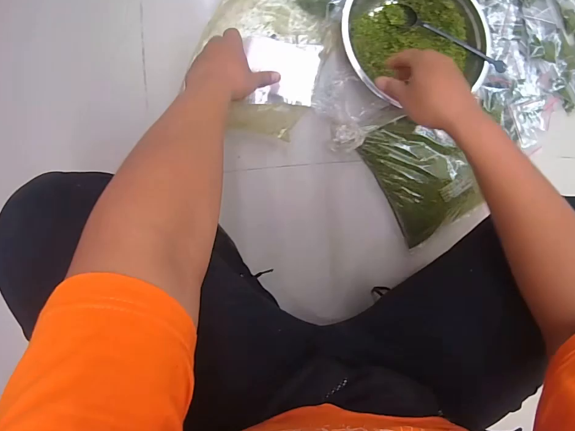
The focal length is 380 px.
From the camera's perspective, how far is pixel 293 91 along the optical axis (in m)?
0.54

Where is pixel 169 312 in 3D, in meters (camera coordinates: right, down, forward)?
(-0.064, 0.051, 0.191)

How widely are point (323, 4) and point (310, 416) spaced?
0.55 m

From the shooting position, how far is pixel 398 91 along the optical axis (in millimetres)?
386

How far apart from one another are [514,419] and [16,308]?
1.886 ft

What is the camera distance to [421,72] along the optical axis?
35.4cm

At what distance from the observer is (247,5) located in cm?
50.9

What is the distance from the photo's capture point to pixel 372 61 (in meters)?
0.51

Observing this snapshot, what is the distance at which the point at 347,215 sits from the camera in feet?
2.02

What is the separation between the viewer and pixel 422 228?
0.60m

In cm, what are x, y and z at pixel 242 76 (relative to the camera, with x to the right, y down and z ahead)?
(-5.7, -17.1, 44.0)

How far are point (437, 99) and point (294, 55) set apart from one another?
10.67 inches

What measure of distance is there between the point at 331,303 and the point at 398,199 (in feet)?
0.72

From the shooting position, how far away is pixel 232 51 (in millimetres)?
447

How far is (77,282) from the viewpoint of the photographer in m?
0.18

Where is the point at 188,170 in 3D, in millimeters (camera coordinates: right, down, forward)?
(-74, -34, 275)
